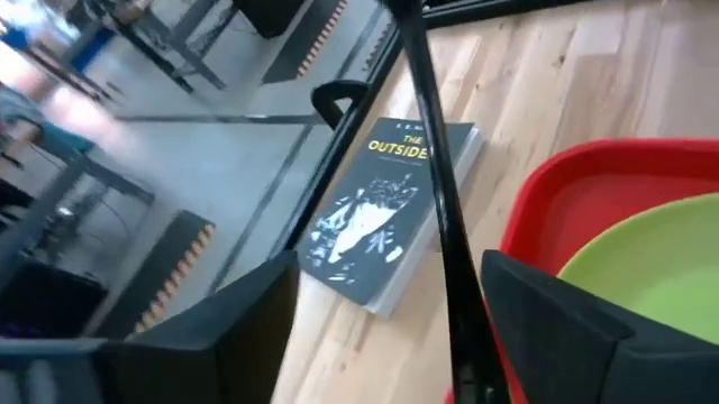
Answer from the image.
how much sideways and how much vertical for the gripper to target the dark handle at (338, 90)
Use meters. Use signs: + is right and down.
=> -0.044, -0.033
Along the line the hand is pointing, how far ahead of the fingertips does the dark handle at (338, 90) lie (meters)?
=> 0.436
